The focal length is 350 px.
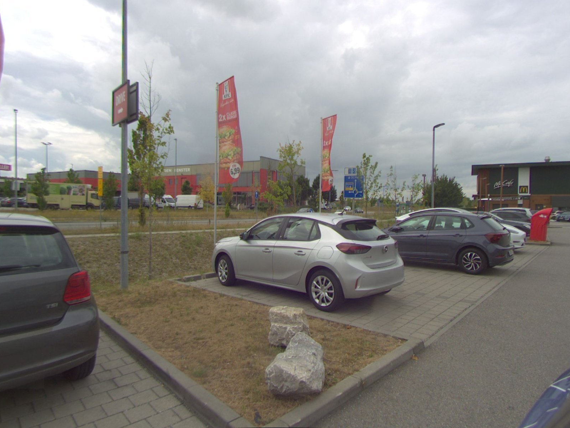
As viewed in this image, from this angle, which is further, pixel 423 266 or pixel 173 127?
pixel 173 127

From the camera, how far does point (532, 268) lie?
358 inches

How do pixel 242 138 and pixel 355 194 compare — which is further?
pixel 355 194

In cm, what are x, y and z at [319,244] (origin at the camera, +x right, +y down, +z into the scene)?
(52, 45, 550)

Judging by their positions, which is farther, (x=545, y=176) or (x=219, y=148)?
(x=545, y=176)

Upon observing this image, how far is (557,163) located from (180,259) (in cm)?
6946

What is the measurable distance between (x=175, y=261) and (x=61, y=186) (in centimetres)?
3688

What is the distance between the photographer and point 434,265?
31.6 ft

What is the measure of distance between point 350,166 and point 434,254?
3314cm

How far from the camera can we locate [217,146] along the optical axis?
48.2ft

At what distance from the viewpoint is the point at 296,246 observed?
5796mm

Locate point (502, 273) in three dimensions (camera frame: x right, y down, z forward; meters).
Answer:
(5.12, 1.35, 8.47)

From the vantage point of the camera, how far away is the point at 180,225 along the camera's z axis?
21561 mm

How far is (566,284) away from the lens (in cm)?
721

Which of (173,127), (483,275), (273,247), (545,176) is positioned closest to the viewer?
(273,247)

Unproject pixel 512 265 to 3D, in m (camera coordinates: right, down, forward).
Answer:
(6.05, 1.33, 9.60)

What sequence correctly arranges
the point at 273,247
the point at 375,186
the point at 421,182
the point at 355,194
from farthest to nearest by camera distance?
1. the point at 355,194
2. the point at 421,182
3. the point at 375,186
4. the point at 273,247

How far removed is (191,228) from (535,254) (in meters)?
16.7

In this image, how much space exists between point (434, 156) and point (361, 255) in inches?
638

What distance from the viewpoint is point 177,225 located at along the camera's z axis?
21.1 meters

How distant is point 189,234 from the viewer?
16.6 metres

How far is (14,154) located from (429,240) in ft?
142

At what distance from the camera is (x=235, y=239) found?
704 centimetres
